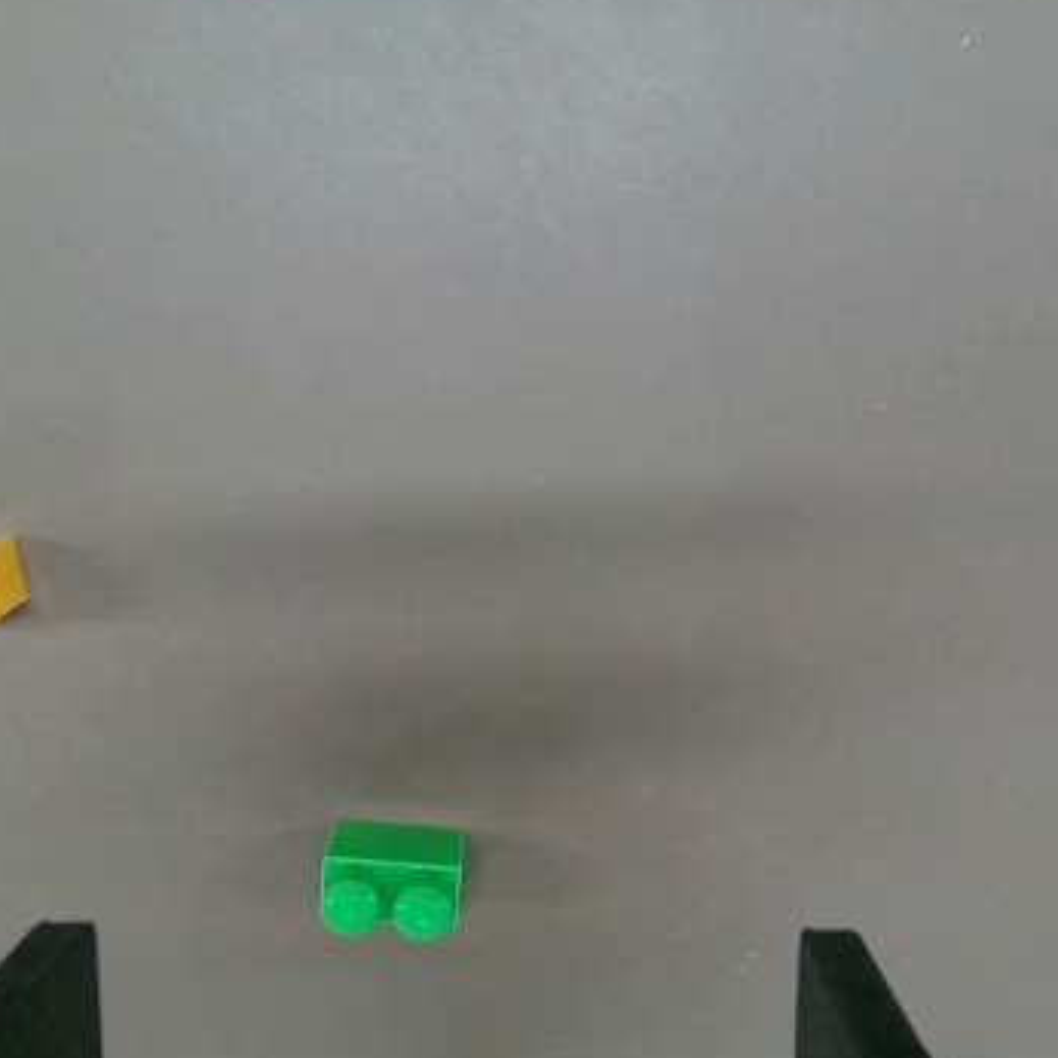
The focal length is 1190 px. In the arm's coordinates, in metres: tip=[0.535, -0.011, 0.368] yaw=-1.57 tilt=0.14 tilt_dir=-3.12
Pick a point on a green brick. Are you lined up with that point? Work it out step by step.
Green brick: pixel (386, 873)
Where the gripper would land: (503, 456)
Gap right in the picture ≈ -0.056 m
Gap up in the picture ≈ -0.180 m
Picture right, in the arm's axes = (cos(yaw), sin(yaw)) = (cos(-1.57), sin(-1.57)) = (0.001, -1.000)
Picture up, in the arm's axes = (-sin(yaw), cos(yaw)) = (1.000, 0.001)
Move = gap right · picture right + gap up · picture up = -0.056 · (0.001, -1.000) + (-0.180) · (1.000, 0.001) = (-0.180, 0.056) m
New position = tip + move = (0.535, -0.011) + (-0.180, 0.056) = (0.355, 0.045) m
Length of the move = √((-0.180)² + 0.056²) = 0.189 m
Lined up (within 0.02 m)? 0.189 ≥ 0.02, so no
